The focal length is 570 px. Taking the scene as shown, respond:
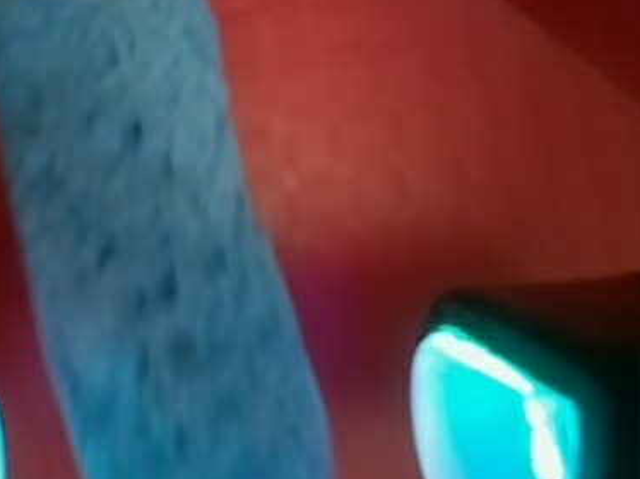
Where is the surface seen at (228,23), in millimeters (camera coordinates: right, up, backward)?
(-17, 41, -103)

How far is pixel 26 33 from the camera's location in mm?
94

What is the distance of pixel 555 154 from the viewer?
12.1 cm

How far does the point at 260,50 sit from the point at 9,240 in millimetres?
59

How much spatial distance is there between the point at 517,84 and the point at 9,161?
0.101 metres

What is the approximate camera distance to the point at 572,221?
122mm

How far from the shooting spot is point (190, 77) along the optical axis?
102mm

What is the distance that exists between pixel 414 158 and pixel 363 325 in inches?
1.32

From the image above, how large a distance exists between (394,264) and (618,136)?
0.183 feet

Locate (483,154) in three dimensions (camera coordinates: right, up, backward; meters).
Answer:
(0.032, 0.017, -0.117)

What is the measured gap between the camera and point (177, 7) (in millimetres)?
101

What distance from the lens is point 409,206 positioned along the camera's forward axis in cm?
11.3

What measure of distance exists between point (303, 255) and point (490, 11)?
0.062m

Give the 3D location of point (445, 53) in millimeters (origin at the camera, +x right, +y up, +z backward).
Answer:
(25, 37, -114)

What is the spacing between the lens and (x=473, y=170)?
0.116 metres

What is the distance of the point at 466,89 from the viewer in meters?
0.115

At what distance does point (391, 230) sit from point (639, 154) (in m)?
0.057

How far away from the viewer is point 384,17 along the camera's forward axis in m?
0.111
